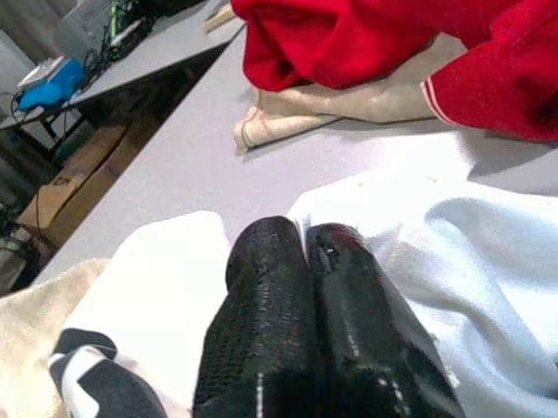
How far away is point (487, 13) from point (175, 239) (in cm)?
22.3

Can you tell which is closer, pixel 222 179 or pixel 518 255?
pixel 518 255

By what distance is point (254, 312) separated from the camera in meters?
0.063

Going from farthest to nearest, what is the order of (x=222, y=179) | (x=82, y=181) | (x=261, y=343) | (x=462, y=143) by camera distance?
(x=82, y=181), (x=222, y=179), (x=462, y=143), (x=261, y=343)

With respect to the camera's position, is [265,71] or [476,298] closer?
[476,298]

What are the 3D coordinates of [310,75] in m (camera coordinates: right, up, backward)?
(0.028, 0.121, -0.420)

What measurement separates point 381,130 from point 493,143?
0.309ft

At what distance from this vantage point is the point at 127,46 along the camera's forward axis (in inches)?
49.20

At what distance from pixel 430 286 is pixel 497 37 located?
0.212m

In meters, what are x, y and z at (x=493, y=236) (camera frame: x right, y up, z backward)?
(0.046, -0.006, -0.101)

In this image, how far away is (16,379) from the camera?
0.281m

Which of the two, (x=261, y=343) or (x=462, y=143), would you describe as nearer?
(x=261, y=343)

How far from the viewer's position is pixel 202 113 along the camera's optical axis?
23.87 inches

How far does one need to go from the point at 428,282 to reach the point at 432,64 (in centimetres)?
29.2

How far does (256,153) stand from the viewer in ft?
1.519

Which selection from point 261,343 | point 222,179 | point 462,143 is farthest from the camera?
point 222,179

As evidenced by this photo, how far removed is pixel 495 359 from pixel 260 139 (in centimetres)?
39.0

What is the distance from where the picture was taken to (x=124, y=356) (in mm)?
221

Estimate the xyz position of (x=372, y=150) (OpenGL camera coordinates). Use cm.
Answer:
(7.3, 4.7, -36.9)

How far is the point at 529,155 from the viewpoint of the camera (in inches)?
11.26

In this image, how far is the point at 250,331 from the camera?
0.199ft

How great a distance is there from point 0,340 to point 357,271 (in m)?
0.333

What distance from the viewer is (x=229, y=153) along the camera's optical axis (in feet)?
1.621
